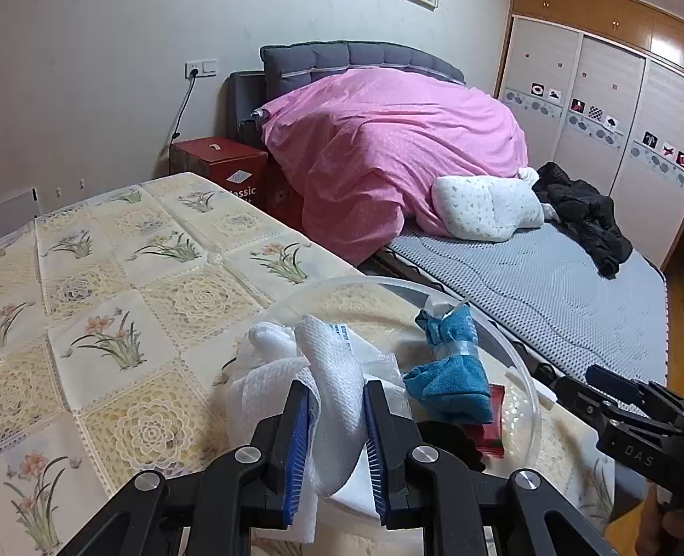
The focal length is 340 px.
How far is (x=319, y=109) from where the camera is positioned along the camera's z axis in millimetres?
1187

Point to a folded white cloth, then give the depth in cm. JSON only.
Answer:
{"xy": [335, 383], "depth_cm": 12.0}

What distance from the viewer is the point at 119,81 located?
1.141 metres

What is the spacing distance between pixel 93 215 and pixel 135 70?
1.337m

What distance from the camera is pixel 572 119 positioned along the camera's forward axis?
240.5cm

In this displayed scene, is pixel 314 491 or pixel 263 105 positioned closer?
pixel 314 491

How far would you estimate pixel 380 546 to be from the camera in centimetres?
15.0

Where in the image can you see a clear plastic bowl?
[529,383]

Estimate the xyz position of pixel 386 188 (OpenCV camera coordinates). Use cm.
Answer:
(13.7, -27.8, 102.4)

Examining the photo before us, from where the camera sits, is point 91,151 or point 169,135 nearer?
point 91,151

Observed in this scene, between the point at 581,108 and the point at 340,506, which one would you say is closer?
the point at 340,506

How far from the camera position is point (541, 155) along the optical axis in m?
2.784

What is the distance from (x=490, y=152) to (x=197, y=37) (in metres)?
1.561

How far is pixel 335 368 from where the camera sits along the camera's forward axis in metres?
0.125

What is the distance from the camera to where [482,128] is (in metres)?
1.501

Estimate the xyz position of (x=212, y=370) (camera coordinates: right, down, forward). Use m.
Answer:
(-0.098, 0.069, 0.237)

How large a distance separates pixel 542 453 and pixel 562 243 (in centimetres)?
143.9

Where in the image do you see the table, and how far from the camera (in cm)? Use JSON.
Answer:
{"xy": [63, 328], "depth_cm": 23.0}

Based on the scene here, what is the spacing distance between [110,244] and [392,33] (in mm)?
2367

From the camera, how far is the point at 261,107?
1.425m
